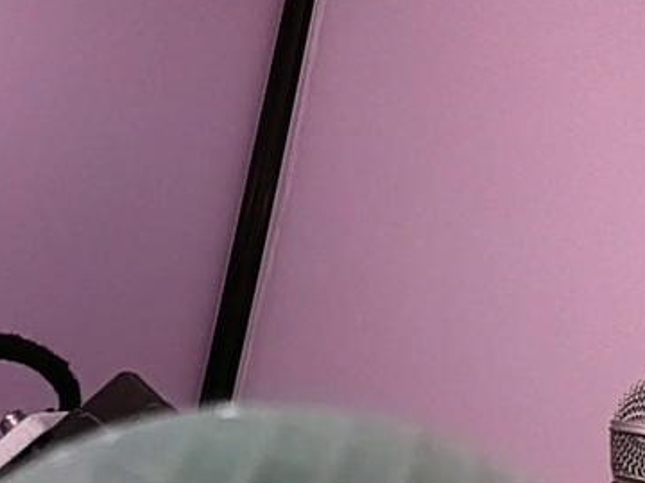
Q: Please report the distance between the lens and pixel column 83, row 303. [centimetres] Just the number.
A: 58.7
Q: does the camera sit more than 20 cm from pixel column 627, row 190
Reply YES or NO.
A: YES
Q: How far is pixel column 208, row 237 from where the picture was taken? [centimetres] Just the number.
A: 74.3
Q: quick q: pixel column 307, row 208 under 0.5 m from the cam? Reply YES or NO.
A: NO
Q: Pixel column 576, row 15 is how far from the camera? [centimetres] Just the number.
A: 63.2
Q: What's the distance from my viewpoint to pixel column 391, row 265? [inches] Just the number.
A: 27.3
